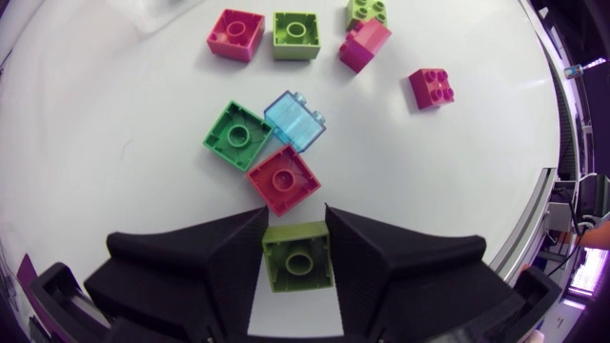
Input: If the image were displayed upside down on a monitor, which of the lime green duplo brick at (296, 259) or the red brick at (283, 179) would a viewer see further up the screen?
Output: the lime green duplo brick
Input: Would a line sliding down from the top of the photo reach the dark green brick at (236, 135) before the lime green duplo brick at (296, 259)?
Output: yes
